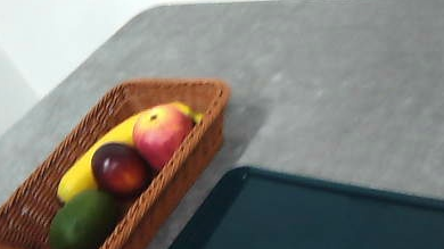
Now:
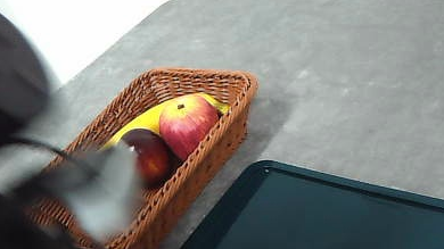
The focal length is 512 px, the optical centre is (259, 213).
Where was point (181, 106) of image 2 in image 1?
[154, 117]
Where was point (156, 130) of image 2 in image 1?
[130, 142]
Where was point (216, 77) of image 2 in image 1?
[189, 86]
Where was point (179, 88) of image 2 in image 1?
[152, 98]
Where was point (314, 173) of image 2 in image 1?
[292, 176]
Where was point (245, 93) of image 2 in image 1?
[218, 101]
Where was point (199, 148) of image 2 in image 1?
[174, 158]
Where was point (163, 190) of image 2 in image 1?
[139, 203]
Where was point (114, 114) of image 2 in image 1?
[88, 128]
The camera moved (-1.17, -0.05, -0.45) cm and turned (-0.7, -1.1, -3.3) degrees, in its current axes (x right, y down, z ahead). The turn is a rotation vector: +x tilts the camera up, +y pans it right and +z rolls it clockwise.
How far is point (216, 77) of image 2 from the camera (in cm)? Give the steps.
In image 1: (189, 86)
Lens distortion: small
Without the rotation = (189, 86) rotated by (0.7, 1.1, 3.3) degrees = (206, 76)
Shift in x = 206 − 216 = -10 px
Pixels from centre = 206 − 259 = -53 px
Depth = (focal length × move right − pixels from centre × move ahead) ÷ shift = (512 × (-1.17) − (-53) × (-0.45)) ÷ (-10) = (-599.04 − 23.85) ÷ (-10) = -622.89 ÷ (-10) = 62.3 cm
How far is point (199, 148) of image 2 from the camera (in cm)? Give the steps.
In image 1: (174, 158)
Lens distortion: small
Without the rotation = (174, 158) rotated by (0.7, 1.1, 3.3) degrees = (187, 147)
Shift in x = 187 − 199 = -12 px
Pixels from centre = 187 − 259 = -72 px
Depth = (focal length × move right − pixels from centre × move ahead) ÷ shift = (512 × (-1.17) − (-72) × (-0.45)) ÷ (-12) = (-599.04 − 32.4) ÷ (-12) = -631.44 ÷ (-12) = 52.6 cm
